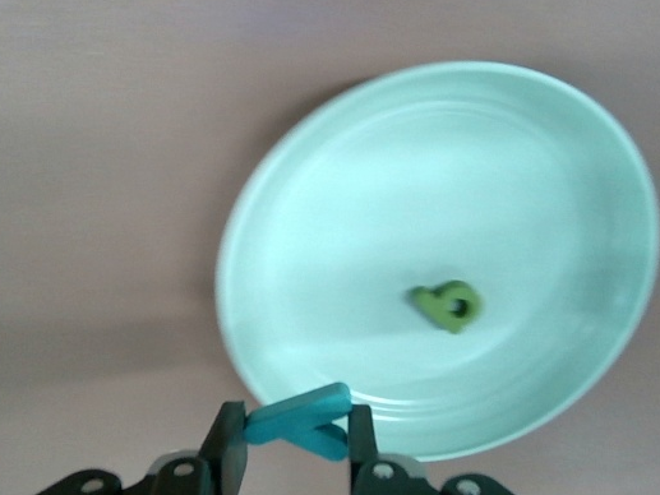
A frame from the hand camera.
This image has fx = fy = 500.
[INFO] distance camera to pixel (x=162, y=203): 0.220 meters
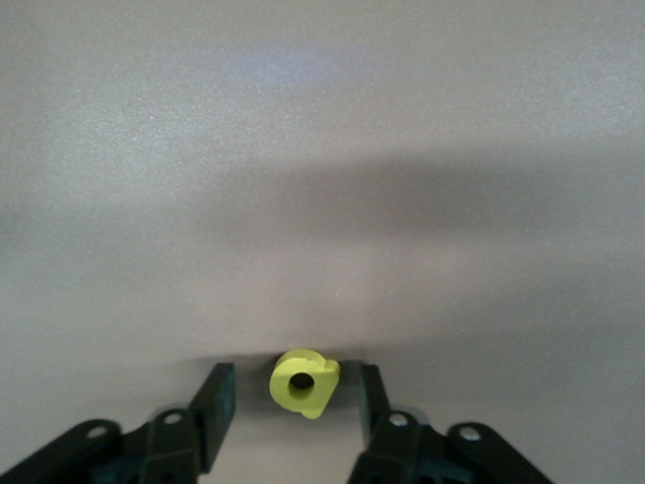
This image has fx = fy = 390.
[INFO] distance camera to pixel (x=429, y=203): 0.146 meters
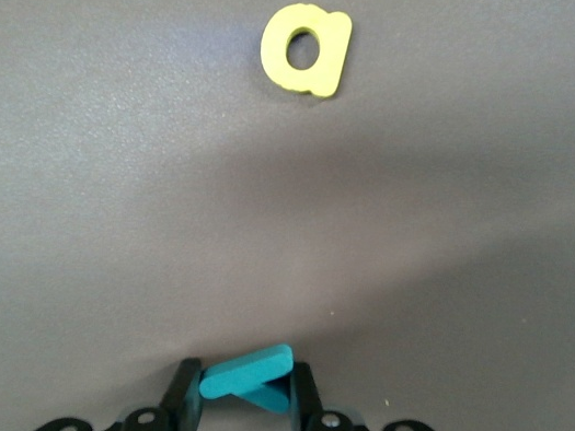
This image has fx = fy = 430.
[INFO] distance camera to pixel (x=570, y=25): 0.133 meters
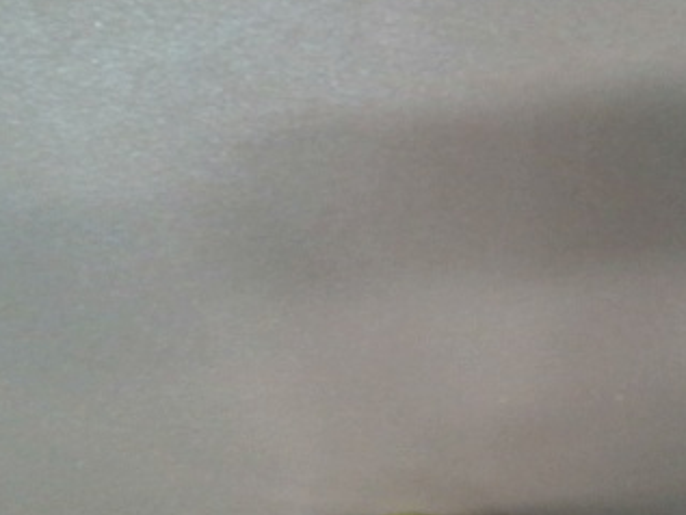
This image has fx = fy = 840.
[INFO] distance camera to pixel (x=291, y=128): 0.149 meters
